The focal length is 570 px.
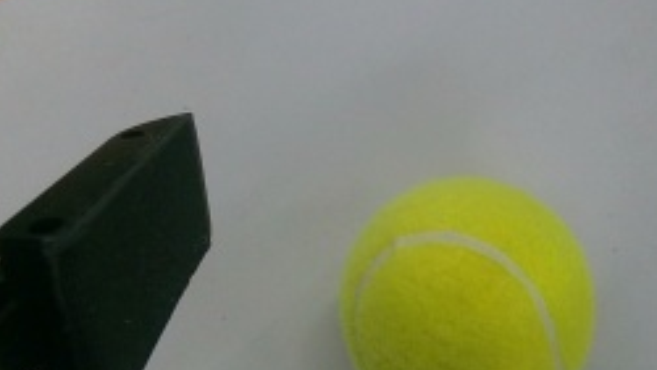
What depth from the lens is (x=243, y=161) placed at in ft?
0.65

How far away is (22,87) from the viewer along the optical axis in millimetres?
212

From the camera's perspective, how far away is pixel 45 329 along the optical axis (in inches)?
2.86

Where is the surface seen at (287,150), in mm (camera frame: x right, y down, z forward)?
(-13, -12, 199)

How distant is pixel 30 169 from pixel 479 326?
0.518ft

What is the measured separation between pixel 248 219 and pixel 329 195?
0.091 ft

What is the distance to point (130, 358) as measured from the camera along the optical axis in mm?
81

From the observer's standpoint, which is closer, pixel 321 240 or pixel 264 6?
pixel 321 240

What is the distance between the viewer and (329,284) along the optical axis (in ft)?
0.61

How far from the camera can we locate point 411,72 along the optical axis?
0.21 meters

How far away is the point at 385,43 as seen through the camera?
210 millimetres

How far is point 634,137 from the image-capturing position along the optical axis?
0.19m

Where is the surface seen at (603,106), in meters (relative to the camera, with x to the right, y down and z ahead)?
(0.101, -0.029, 0.198)

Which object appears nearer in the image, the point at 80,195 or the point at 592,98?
the point at 80,195

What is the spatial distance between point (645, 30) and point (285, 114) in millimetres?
141

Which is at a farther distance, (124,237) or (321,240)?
(321,240)

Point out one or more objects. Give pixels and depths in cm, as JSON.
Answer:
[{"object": "ball", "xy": [469, 303], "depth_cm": 12.0}]

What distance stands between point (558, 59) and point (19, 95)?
191mm
